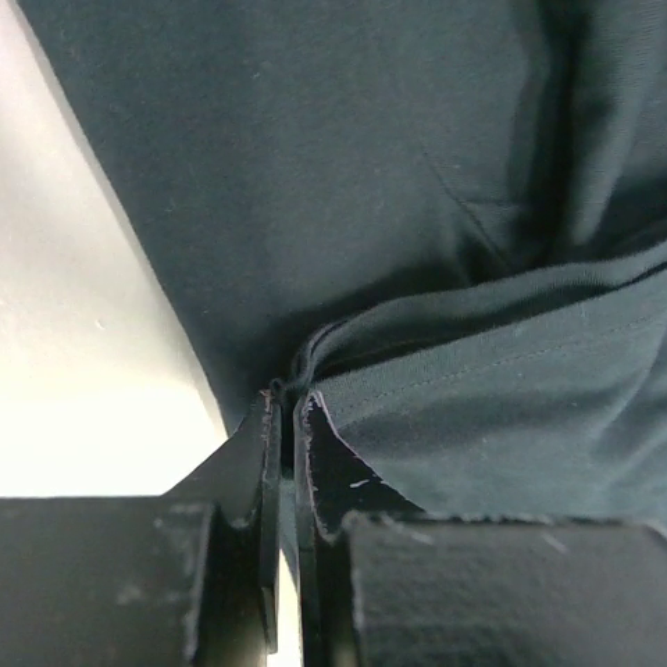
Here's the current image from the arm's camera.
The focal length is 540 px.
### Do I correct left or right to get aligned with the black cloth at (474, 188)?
The answer is right.

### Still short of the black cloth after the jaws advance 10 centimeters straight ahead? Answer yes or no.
no

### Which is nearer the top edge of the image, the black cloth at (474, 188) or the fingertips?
The black cloth at (474, 188) is closer to the top edge than the fingertips.

